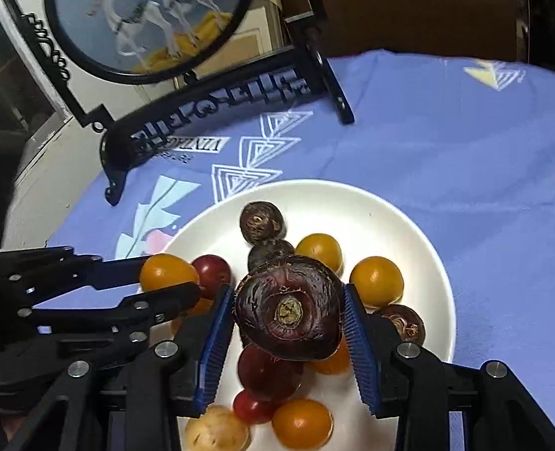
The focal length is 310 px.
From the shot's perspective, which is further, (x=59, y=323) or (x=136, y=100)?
(x=136, y=100)

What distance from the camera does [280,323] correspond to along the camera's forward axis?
11.6 centimetres

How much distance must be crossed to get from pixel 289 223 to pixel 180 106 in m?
0.264

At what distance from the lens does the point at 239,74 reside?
0.380 metres

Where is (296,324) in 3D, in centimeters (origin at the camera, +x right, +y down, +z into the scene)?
(0.7, 3.8, 11.5)

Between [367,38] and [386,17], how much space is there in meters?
0.109

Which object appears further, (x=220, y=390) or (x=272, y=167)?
(x=272, y=167)

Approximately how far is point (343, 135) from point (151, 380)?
0.342m

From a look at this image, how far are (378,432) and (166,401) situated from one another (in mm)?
151

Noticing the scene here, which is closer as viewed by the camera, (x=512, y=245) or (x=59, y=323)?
(x=59, y=323)

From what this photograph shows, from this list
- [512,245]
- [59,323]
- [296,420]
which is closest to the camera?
[59,323]

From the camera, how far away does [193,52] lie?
349mm

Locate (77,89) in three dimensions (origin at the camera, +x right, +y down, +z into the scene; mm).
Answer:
(-891, -587, 1036)

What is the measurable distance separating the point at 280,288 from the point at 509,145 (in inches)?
11.70

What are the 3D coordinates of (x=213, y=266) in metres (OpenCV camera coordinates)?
(-0.051, 0.033, 0.240)

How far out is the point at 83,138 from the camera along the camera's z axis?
1.129m

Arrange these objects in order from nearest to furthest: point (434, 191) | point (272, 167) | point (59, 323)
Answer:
point (59, 323)
point (434, 191)
point (272, 167)

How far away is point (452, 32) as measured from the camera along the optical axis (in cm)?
70.1

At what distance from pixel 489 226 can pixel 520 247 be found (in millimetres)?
34

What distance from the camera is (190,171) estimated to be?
0.408 metres

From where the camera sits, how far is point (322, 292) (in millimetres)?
118

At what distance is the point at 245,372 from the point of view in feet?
0.530

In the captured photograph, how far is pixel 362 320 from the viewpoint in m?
0.095
